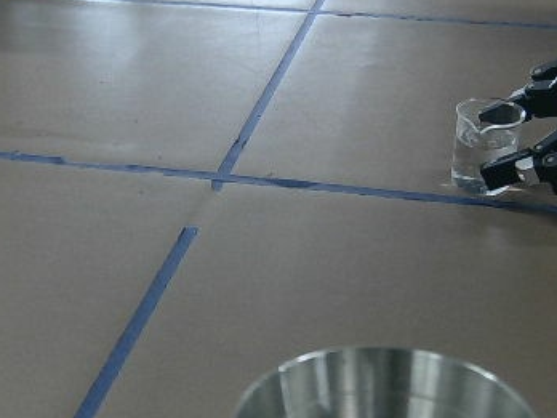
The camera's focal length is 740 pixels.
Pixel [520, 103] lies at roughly 56 cm from the camera.
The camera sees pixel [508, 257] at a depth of 49 cm.
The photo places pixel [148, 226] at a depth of 53 cm.
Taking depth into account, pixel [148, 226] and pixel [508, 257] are 25 cm apart.
